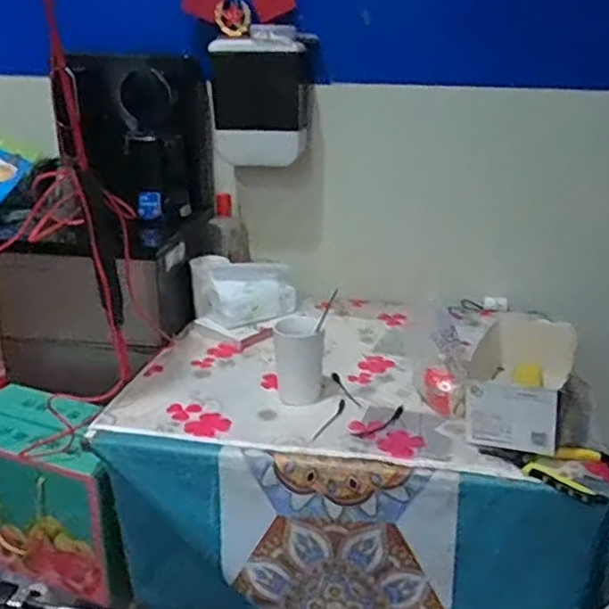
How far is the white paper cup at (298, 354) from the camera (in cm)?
102.7
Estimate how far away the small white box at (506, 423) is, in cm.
88.0
